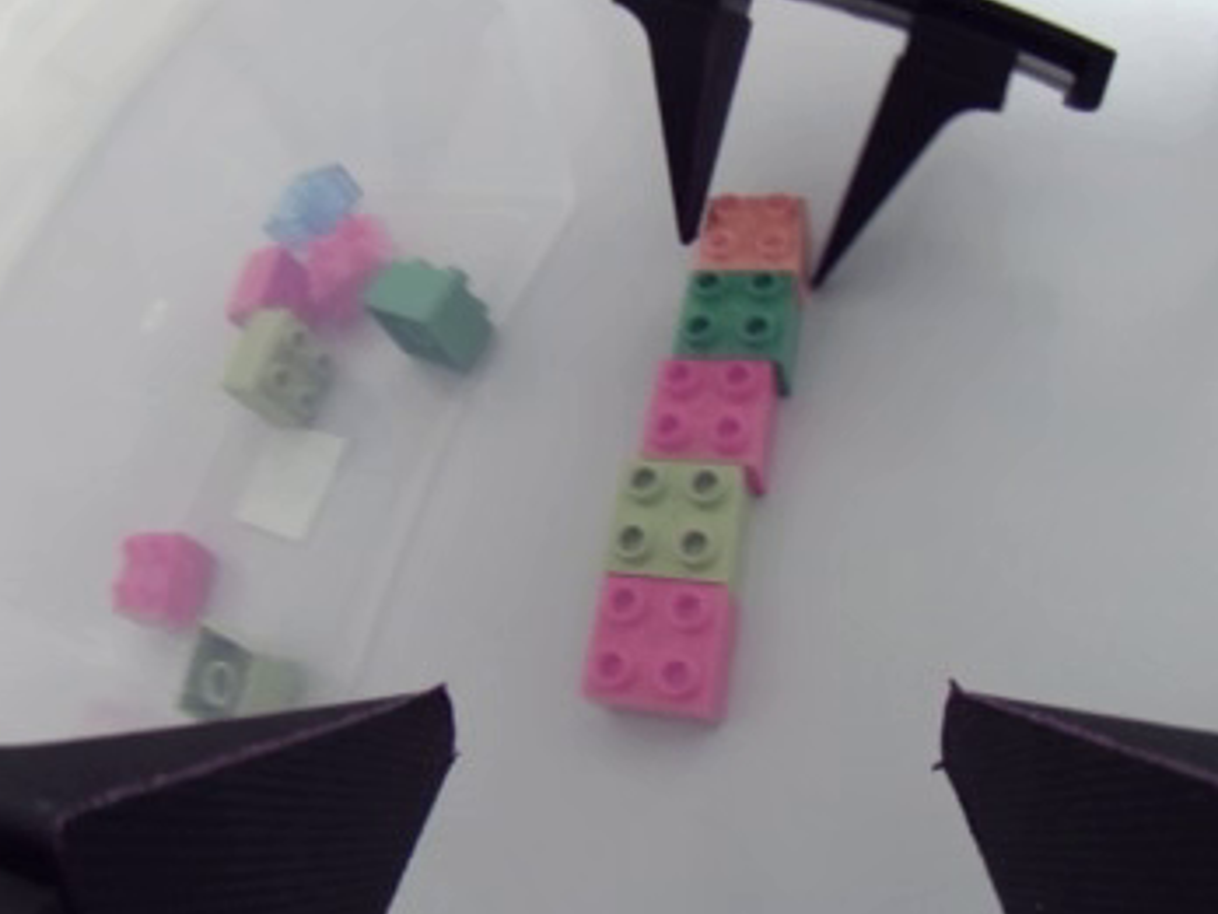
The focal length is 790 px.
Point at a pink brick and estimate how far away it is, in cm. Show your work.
Pixel: (663, 646)
Opposite edges: (593, 637), (728, 655)
Apparent span = √((728 - 593)² + (655 - 637)²) = 136 px
Actual span ≈ 3.3 cm
Depth = focal length · actual span / apparent span = 790 · 3.3 / 136 = 19.2 cm
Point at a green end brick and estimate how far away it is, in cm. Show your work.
Pixel: (740, 302)
Opposite edges: (682, 319), (796, 336)
Apparent span = √((796 - 682)² + (336 - 319)²) = 115 px
Actual span ≈ 3.3 cm
Depth = focal length · actual span / apparent span = 790 · 3.3 / 115 = 22.7 cm
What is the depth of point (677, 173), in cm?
22.4
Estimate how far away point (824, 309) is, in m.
0.240
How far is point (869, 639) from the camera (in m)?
0.196
